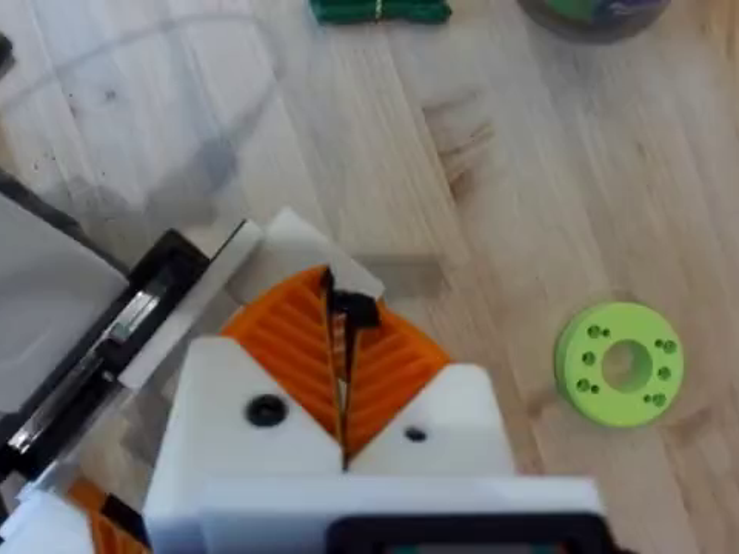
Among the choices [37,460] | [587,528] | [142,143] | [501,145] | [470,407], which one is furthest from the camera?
[501,145]

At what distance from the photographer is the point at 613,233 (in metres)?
0.425

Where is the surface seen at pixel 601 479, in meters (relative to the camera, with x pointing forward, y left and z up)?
(0.428, -0.169, -0.149)

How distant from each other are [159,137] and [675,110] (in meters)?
0.374

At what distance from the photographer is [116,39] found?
0.367 m

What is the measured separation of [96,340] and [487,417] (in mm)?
132

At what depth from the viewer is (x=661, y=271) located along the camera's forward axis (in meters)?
0.432

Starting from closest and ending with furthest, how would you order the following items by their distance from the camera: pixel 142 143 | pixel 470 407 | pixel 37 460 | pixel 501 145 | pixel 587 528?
pixel 587 528
pixel 470 407
pixel 37 460
pixel 142 143
pixel 501 145

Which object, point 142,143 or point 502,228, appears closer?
point 142,143

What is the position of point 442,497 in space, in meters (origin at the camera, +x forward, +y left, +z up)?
(0.102, -0.013, -0.039)

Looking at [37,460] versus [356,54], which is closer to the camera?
[37,460]

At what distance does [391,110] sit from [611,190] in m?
0.173

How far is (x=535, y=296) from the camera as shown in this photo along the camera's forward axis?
41.7cm

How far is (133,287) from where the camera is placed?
0.187 metres

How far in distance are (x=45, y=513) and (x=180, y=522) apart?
137mm

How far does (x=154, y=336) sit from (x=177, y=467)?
0.092 m

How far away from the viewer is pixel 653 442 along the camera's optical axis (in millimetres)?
434

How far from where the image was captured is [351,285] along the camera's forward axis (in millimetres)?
224

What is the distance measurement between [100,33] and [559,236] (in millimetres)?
349

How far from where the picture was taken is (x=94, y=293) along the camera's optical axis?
177mm

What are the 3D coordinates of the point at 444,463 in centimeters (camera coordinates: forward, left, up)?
(11.4, -1.5, -3.7)

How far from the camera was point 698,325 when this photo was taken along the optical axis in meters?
0.437

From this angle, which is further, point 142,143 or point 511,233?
point 511,233
